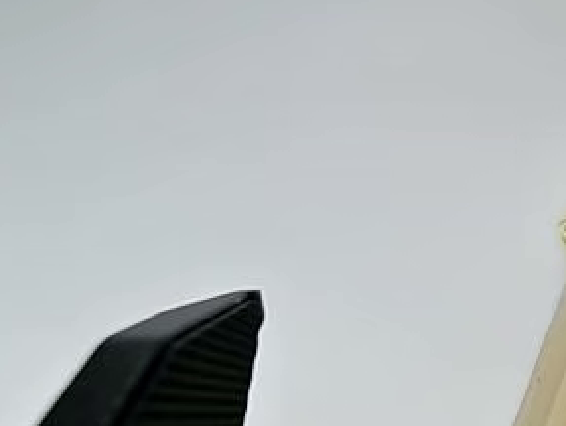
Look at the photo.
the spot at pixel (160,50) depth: 77.7 centimetres
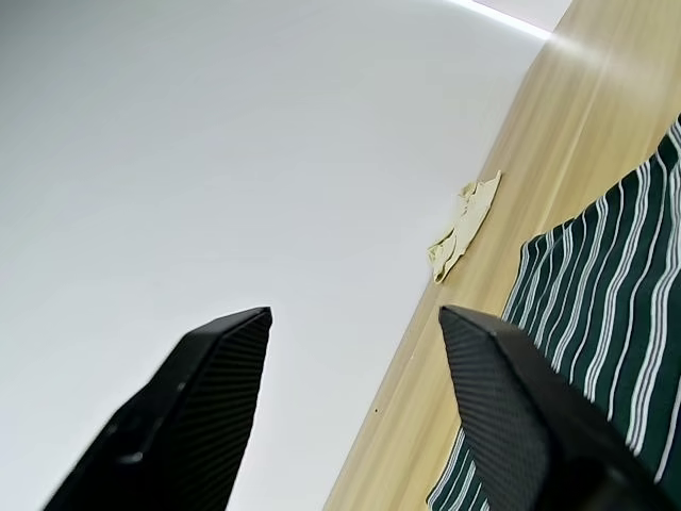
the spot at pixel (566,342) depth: 23.0 centimetres
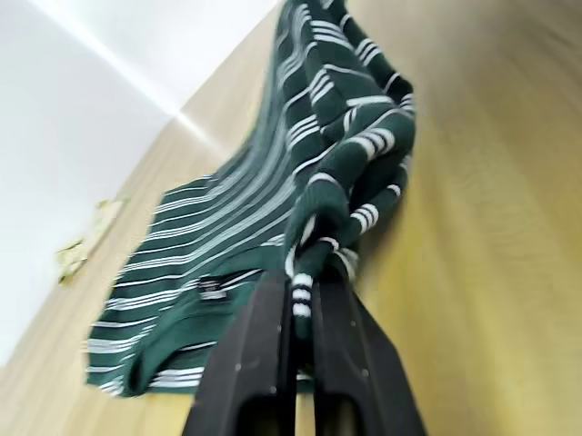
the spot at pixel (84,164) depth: 73.6 centimetres
